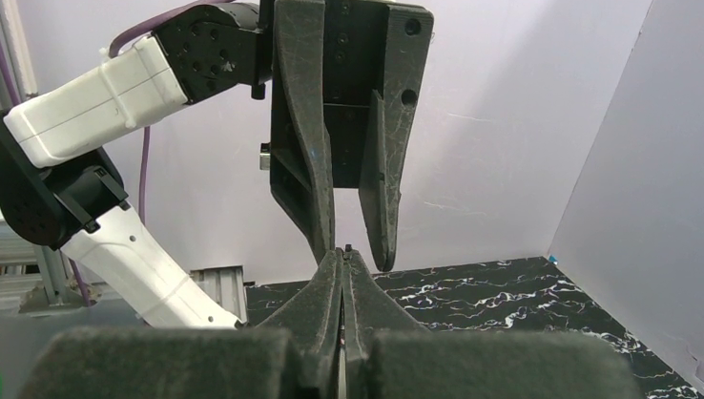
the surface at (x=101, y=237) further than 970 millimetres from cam No.
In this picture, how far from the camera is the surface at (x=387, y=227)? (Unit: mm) 179 millimetres.
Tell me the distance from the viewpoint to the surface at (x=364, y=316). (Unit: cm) 8.7 centimetres.
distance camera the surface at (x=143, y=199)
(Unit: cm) 67.3 centimetres.
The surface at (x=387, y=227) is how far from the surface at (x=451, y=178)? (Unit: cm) 69.2 centimetres.
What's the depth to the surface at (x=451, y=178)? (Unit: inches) 33.2 inches.
